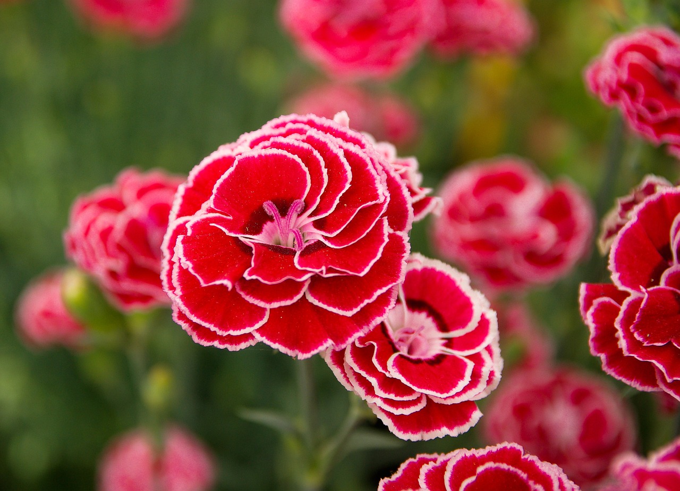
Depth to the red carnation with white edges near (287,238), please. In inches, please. 6.9 inches
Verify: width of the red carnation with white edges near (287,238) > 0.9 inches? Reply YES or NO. YES
